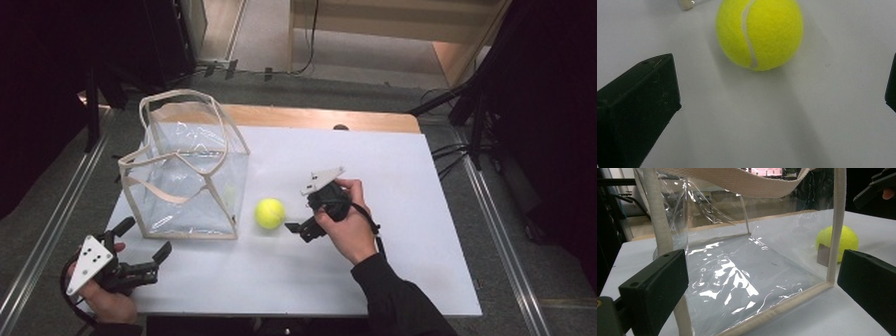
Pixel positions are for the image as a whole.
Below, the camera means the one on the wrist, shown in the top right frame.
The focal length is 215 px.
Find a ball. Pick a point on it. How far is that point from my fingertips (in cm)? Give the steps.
Where the fingertips would meet: pixel (783, 77), depth ≈ 11.2 cm
Ball: pixel (760, 25), depth ≈ 13.3 cm
Forward = object depth - fingertip depth = 13.3 - 11.2 = 2.1 cm
Right of the fingertips ≈ -1.3 cm
Down from the fingertips ≈ -3.1 cm
Straight-line distance = √(forward² + right² + down²) = √(2.1² + (-1.3)² + (-3.1)²) = 4.0 cm
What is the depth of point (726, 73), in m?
0.185
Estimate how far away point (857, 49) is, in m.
0.195
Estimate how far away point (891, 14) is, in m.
0.211
